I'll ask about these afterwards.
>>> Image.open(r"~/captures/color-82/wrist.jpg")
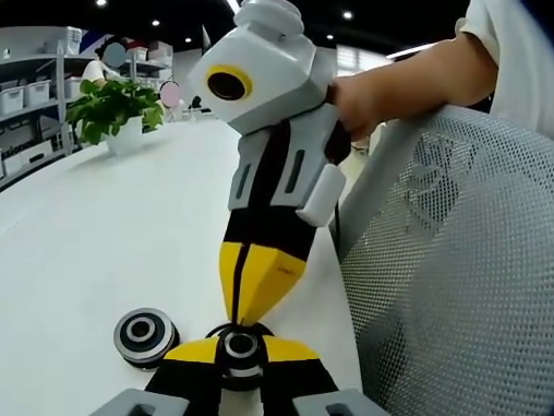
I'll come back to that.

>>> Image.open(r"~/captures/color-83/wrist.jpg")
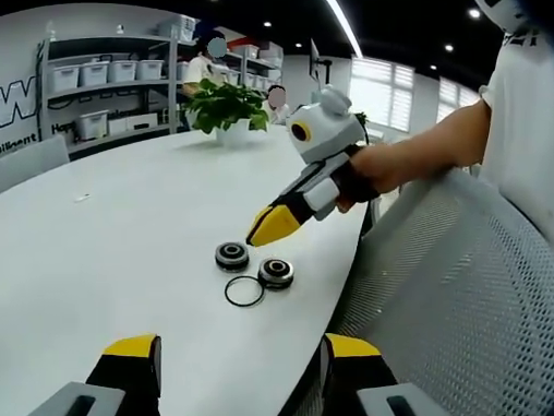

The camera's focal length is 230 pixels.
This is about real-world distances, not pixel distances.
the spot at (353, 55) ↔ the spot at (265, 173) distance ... 584 centimeters.
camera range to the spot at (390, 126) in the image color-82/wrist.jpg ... 24 centimeters.
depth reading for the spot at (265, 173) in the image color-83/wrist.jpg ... 65 centimeters.
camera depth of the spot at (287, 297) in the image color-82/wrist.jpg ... 17 centimeters.
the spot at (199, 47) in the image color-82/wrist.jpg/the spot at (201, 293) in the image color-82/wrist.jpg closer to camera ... The spot at (201, 293) in the image color-82/wrist.jpg.
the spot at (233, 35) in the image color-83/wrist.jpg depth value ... 345 centimeters.
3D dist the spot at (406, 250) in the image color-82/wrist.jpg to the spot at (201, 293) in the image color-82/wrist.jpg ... 18 centimeters.
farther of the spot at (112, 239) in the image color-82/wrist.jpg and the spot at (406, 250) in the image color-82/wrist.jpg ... The spot at (112, 239) in the image color-82/wrist.jpg.
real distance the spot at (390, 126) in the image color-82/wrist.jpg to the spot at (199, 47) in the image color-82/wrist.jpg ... 605 centimeters.
